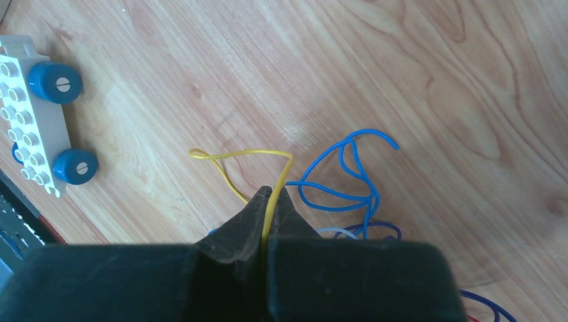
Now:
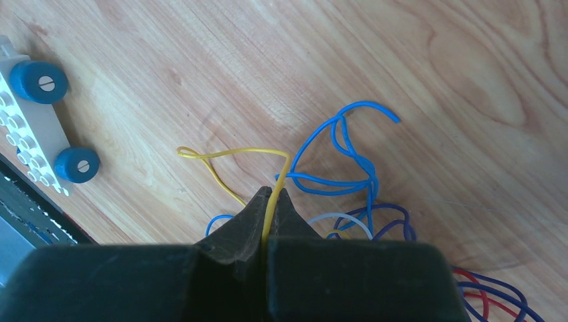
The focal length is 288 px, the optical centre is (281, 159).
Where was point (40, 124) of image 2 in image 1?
[48, 122]
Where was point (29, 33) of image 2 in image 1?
[52, 36]
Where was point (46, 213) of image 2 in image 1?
[20, 216]
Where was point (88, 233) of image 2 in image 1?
[65, 240]
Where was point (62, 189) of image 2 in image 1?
[54, 190]
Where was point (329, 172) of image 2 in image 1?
[331, 189]
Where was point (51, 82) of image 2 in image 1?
[68, 84]
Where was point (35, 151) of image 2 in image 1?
[35, 149]
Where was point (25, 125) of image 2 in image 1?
[32, 122]
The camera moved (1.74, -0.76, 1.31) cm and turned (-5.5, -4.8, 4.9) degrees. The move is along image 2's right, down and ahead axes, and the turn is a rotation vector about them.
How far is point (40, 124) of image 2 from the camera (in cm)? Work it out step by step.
In image 1: (48, 122)
Lens distortion: small
Corrected for the turn = (48, 122) rotated by (5.5, 4.8, -4.9) degrees = (79, 115)
Disparity in x = 79 - 40 = 39 px
Pixels from centre = 79 - 281 = -202 px
Depth = (focal length * move right - pixels from centre * move ahead) / disparity = (288 * 1.74 - (-202) * 1.31) / 39 = (501.12 - (-264.62)) / 39 = 765.74 / 39 = 19.6 cm
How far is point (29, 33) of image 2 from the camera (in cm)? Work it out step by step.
In image 1: (52, 36)
Lens distortion: small
Corrected for the turn = (52, 36) rotated by (5.5, 4.8, -4.9) degrees = (70, 30)
Disparity in x = 70 - 29 = 41 px
Pixels from centre = 70 - 281 = -211 px
Depth = (focal length * move right - pixels from centre * move ahead) / disparity = (288 * 1.74 - (-211) * 1.31) / 41 = (501.12 - (-276.41)) / 41 = 777.53 / 41 = 19.0 cm
